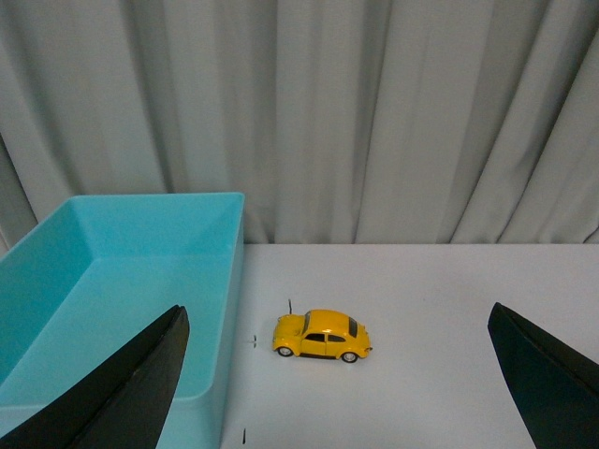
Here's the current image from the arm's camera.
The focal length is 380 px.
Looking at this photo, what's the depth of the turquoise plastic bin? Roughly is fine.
54 cm

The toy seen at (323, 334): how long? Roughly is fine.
10 cm

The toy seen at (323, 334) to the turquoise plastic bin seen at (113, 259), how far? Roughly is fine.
34 cm

